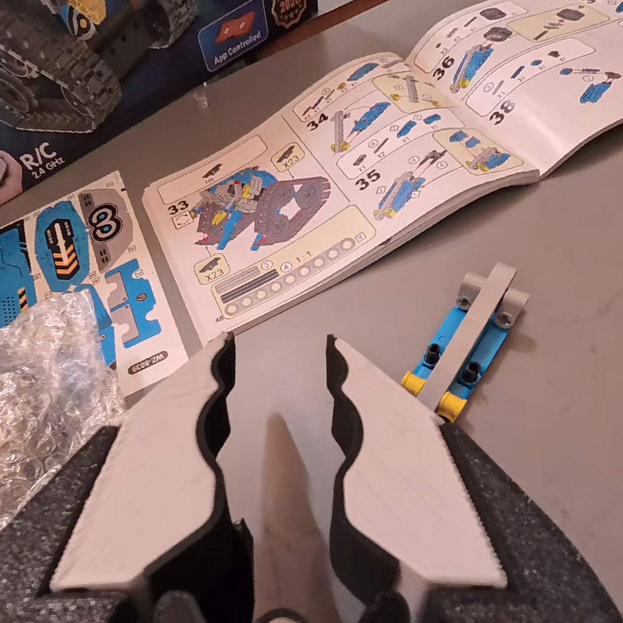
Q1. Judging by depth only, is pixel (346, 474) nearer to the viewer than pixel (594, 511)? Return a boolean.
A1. True

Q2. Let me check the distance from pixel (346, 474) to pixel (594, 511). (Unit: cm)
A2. About 11.4 cm

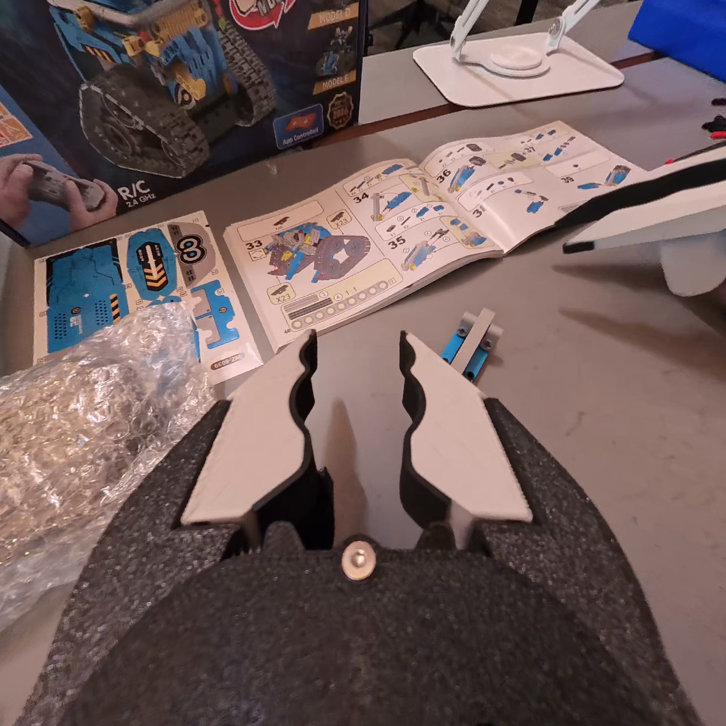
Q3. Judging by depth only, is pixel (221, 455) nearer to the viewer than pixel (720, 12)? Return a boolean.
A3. True

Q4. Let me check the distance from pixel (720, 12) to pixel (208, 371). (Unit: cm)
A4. About 66.0 cm

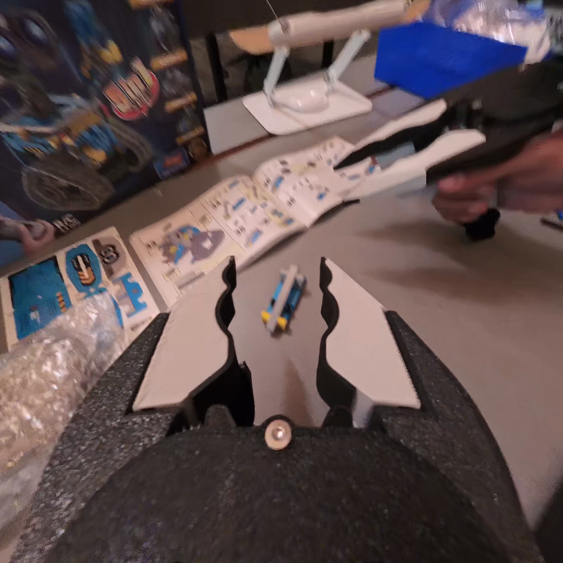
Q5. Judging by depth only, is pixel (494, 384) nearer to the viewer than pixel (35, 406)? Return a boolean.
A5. False

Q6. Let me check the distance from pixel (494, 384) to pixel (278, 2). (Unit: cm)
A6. About 47.7 cm

